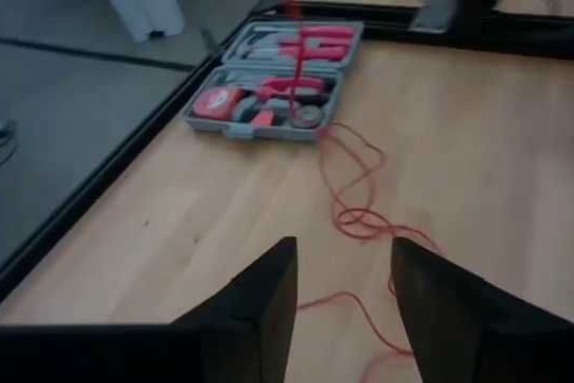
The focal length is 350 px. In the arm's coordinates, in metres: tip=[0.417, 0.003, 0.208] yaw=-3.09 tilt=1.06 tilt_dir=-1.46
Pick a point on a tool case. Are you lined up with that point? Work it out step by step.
Tool case: at (237, 106)
Going straight down, the gripper lands: below the picture
Gap right in the picture ~ -0.132 m
Gap up in the picture ~ 0.335 m
Picture right, in the arm's axes = (cos(yaw), sin(yaw)) = (cos(-3.09), sin(-3.09)) = (-0.999, -0.052)
Picture up, in the arm's axes = (-sin(yaw), cos(yaw)) = (0.052, -0.999)
Move = gap right * picture right + gap up * picture up = -0.132 * (-0.999, -0.052) + 0.335 * (0.052, -0.999) = (0.149, -0.328) m
New position = tip + move = (0.417, 0.003) + (0.149, -0.328) = (0.566, -0.325) m
Distance to move = sqrt(0.149**2 + (-0.328)**2) = 0.360 m
Lined up (within 0.02 m)? 0.360 >= 0.02, so no
